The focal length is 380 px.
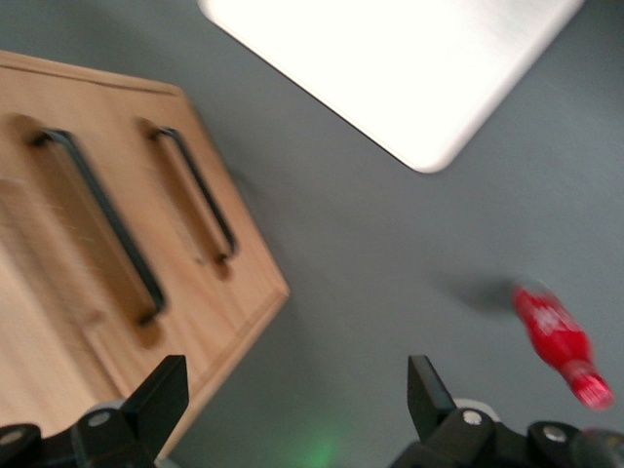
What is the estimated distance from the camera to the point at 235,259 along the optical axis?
19.10 inches

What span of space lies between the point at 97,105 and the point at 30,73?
62 mm

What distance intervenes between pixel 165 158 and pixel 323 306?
1.025 feet

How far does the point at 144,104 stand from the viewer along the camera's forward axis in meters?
0.442

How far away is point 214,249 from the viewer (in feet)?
1.483

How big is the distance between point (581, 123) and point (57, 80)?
21.72 inches

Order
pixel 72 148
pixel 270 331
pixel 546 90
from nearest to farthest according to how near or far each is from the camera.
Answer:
1. pixel 72 148
2. pixel 546 90
3. pixel 270 331

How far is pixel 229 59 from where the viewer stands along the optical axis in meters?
0.510

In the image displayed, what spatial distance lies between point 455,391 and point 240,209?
1.402 feet

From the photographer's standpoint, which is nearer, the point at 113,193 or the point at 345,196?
the point at 113,193

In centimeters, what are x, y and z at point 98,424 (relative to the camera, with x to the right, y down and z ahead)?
(-5.5, 4.9, 9.5)

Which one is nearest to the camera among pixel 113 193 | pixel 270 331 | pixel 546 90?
pixel 113 193

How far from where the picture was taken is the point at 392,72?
46.6 cm

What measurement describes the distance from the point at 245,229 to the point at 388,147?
9.04 inches

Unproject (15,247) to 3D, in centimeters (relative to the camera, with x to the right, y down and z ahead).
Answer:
(-20.3, 0.9, 25.1)

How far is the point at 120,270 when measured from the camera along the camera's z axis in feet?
1.024

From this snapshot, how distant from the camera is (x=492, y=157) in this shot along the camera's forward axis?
1.530 ft

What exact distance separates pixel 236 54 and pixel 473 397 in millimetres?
605

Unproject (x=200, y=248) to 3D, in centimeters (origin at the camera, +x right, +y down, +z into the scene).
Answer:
(-13.3, 1.6, 42.9)

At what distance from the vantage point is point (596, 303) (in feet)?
1.594

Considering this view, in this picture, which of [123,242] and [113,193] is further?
[113,193]

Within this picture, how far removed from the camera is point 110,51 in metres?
0.549
